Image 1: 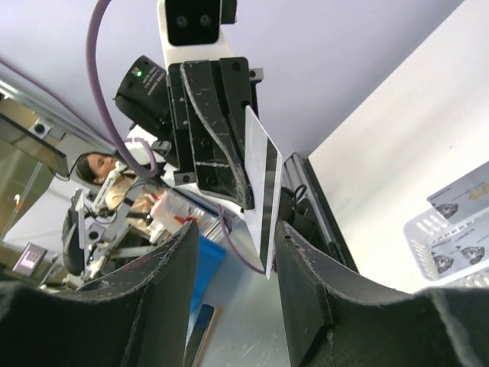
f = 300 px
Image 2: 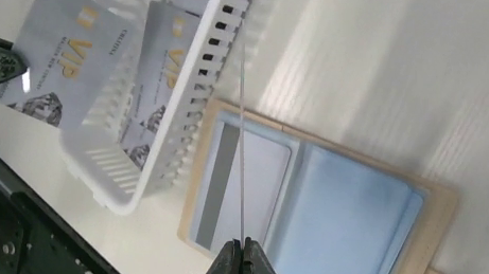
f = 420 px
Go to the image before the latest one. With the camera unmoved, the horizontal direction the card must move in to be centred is left.
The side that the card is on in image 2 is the left.
